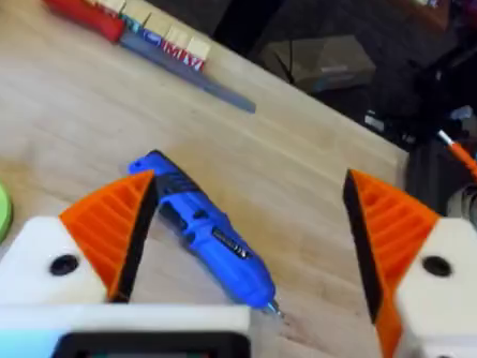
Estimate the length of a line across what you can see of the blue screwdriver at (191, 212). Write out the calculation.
True size ≈ 22.3 cm
Endpoints: (145, 155), (271, 311)
Apparent size = √((271 − 145)² + (311 − 155)²) = 201 px
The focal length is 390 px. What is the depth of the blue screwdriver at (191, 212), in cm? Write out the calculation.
Depth = focal length × true size / apparent size = 390 × 22.3 / 201 = 43.3 cm
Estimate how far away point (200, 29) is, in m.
1.891
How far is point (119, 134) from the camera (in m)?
0.455
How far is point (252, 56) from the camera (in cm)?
196.7
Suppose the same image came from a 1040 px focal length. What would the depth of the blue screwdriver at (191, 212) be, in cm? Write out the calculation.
Depth = focal length × true size / apparent size = 1040 × 22.3 / 201 = 115.4 cm
